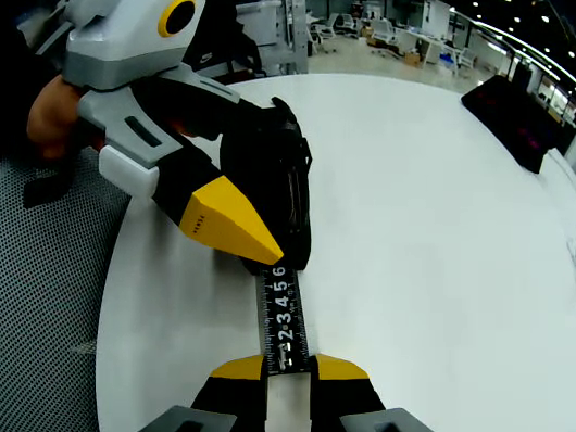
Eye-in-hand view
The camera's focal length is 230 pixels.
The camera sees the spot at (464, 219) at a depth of 17.3 cm.
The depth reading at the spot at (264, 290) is 12.5 cm.
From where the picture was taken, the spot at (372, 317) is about 13.0 cm away.
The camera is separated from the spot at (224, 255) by 16.5 cm.
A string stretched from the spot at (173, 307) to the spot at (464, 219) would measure 26.0 cm.
